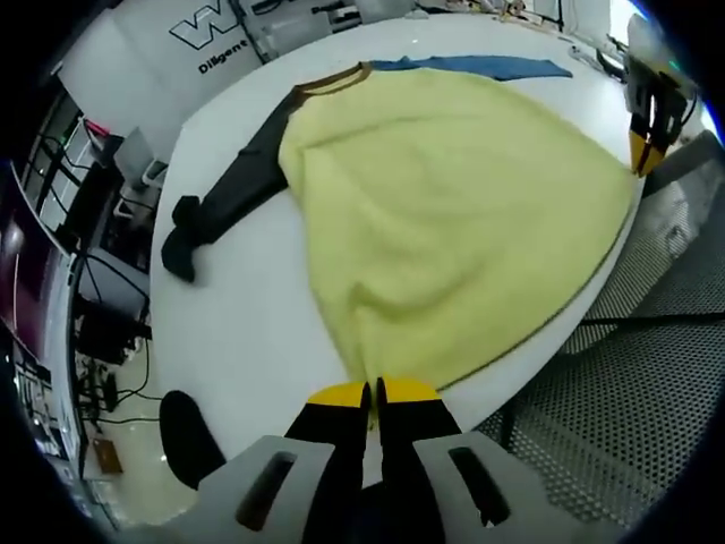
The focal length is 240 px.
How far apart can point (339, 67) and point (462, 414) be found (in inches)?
22.29

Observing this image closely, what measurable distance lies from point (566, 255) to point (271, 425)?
23.6 cm

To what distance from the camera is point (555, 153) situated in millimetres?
159

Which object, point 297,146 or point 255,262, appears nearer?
point 255,262

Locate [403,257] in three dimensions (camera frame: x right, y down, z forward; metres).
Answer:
(0.022, -0.008, 0.145)

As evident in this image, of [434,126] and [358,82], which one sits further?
[358,82]

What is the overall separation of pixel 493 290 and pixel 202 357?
23.2cm

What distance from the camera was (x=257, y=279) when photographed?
180 mm

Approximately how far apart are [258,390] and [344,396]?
9.3cm

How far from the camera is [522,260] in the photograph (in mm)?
129

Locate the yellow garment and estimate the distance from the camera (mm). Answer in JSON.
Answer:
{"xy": [452, 215], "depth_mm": 153}

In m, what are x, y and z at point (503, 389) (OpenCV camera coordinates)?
(0.078, 0.068, 0.111)

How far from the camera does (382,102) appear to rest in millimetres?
240

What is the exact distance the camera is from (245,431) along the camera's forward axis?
0.437 ft

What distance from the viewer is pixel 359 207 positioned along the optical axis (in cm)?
16.9

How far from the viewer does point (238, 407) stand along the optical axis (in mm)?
142

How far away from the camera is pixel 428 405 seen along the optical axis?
8.0 centimetres

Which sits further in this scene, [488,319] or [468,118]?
[468,118]
